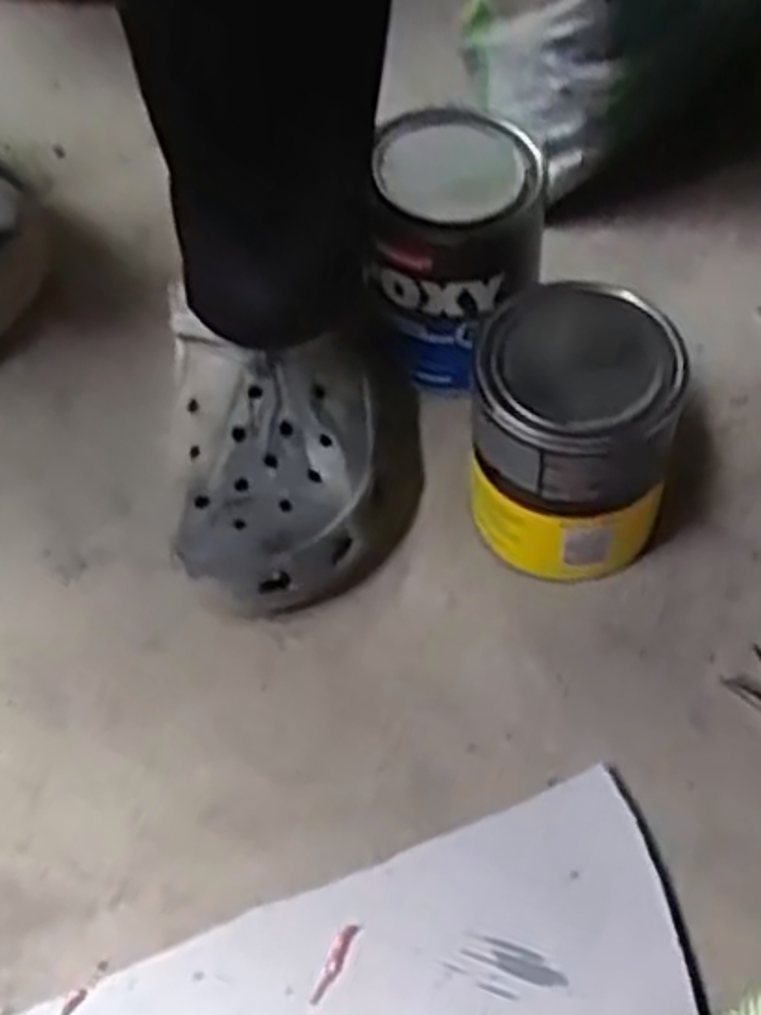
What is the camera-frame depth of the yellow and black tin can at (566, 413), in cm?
61.7
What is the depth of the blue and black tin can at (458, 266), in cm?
67.5
